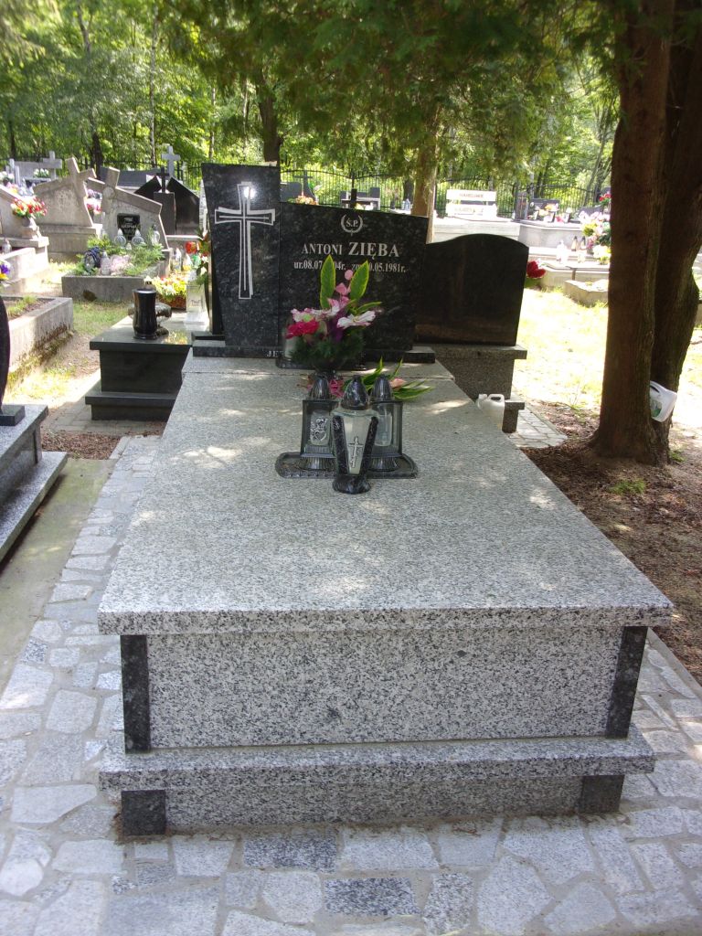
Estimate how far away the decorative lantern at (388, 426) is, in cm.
235.7
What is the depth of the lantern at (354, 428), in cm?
221.1
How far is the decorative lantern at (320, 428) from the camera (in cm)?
232.3
